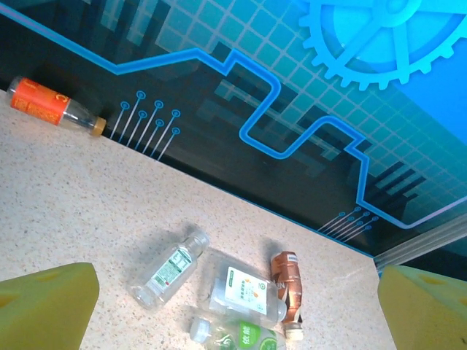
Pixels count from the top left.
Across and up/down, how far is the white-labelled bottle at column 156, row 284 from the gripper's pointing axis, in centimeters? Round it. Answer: 11cm to the left, 25cm down
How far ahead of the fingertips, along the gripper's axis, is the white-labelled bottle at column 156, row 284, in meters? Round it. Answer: 0.22m
